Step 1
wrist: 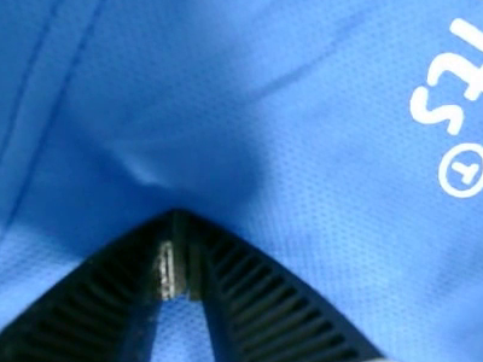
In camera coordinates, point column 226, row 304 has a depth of 10.2 centimeters.
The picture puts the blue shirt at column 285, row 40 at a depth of 13.0 centimeters.
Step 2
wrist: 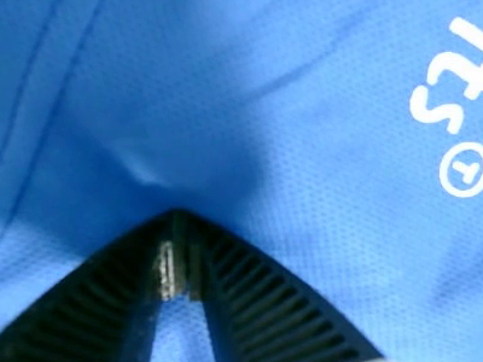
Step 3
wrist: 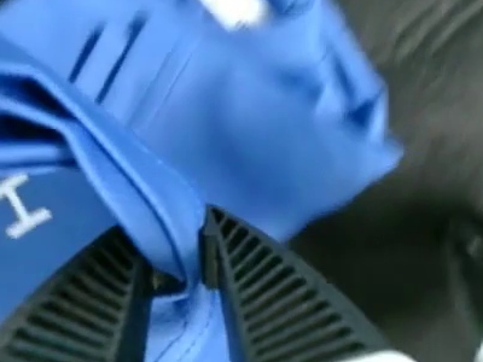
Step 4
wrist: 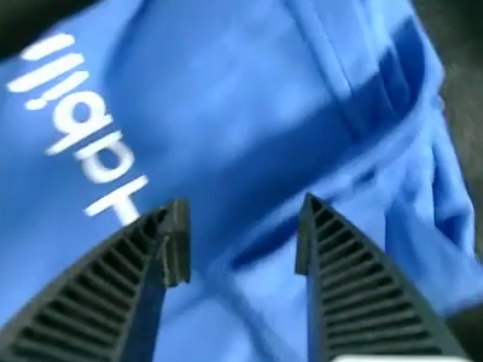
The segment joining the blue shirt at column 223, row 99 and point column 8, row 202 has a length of 7.6 centimeters.
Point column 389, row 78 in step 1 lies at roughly 14.0 centimeters from the camera.
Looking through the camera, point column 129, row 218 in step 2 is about 13.4 centimeters away.
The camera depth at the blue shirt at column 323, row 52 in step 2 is 12.5 centimeters.
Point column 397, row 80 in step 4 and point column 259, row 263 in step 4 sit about 6.7 centimeters from each other.
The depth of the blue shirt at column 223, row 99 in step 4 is 16.7 centimeters.
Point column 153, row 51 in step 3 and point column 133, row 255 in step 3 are 10.3 centimeters apart.
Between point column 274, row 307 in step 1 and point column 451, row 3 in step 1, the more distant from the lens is point column 451, row 3 in step 1.
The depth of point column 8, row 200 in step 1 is 13.4 centimeters.
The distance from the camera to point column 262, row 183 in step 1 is 14.2 centimeters.
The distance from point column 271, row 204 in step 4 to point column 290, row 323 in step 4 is 3.6 centimeters.
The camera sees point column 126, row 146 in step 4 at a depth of 17.1 centimeters.
